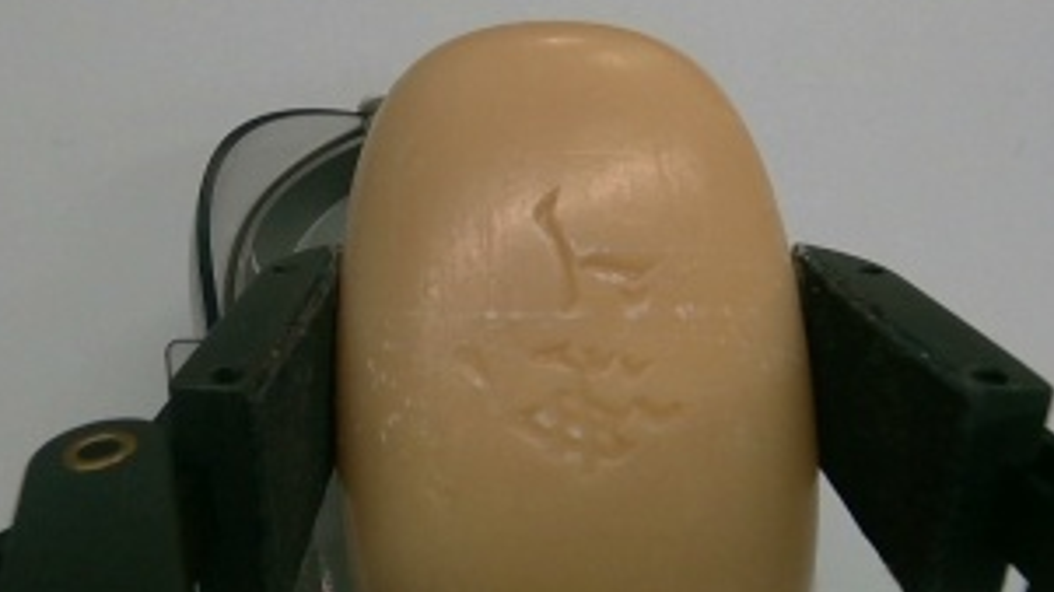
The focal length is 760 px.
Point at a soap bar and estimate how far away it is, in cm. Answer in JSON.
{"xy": [576, 439], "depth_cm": 7.8}
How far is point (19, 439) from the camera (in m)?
0.164
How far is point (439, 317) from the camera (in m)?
0.083
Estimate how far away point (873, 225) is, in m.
0.212
